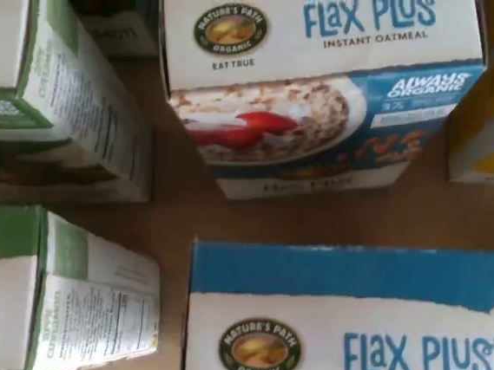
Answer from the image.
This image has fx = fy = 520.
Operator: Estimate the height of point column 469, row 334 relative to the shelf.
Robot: 20.2 cm
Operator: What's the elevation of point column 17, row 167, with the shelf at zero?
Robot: 10.5 cm
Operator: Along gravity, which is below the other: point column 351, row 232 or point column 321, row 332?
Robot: point column 351, row 232
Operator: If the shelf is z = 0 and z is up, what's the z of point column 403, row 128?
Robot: 14.3 cm
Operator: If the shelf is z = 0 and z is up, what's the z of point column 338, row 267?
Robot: 20.1 cm
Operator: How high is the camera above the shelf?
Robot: 39.1 cm
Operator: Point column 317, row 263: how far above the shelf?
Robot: 20.0 cm
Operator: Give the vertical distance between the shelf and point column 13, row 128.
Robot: 16.8 cm
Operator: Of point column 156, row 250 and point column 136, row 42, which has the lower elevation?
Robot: point column 156, row 250
